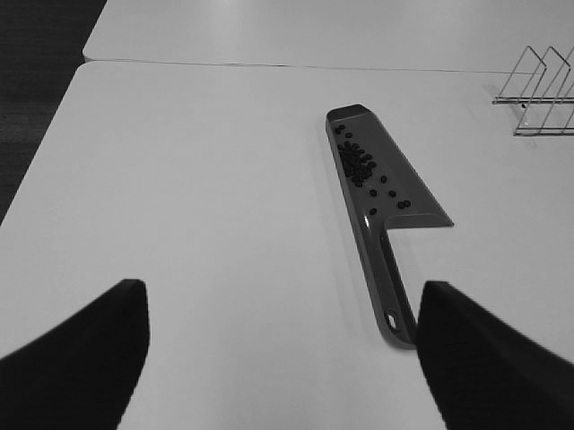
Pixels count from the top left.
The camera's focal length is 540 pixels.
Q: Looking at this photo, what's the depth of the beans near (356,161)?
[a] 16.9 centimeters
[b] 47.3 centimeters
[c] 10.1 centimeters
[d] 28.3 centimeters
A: [b]
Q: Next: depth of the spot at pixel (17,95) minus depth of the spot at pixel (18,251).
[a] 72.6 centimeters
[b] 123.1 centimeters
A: [b]
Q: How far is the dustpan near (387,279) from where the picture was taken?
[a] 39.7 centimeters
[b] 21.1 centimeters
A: [a]
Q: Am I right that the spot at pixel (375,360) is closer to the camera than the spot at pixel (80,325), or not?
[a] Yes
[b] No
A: [b]
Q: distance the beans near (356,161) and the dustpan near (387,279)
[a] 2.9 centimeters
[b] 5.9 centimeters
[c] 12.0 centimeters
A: [c]
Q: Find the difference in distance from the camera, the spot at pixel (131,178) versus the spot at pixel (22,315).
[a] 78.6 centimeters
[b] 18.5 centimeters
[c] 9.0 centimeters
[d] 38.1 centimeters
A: [c]
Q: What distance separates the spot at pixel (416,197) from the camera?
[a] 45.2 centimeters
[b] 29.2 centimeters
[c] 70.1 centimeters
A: [a]
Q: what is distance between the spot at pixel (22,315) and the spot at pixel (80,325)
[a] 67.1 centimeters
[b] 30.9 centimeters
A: [b]
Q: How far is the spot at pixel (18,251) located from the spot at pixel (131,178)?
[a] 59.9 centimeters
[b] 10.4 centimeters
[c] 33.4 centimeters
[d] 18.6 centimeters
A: [b]
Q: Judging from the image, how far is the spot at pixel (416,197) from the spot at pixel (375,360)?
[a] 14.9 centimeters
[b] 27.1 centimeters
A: [a]
